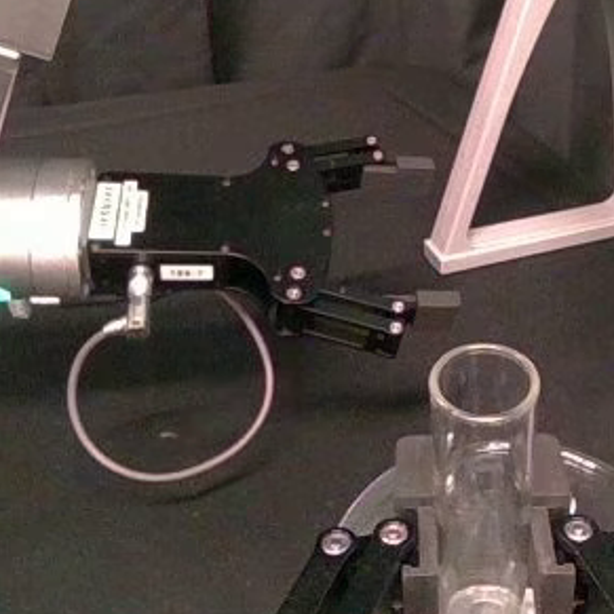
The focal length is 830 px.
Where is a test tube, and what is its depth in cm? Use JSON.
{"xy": [484, 382], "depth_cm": 14.7}
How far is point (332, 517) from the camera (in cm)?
35.4
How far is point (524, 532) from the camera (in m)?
0.143
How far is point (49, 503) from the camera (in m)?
0.352
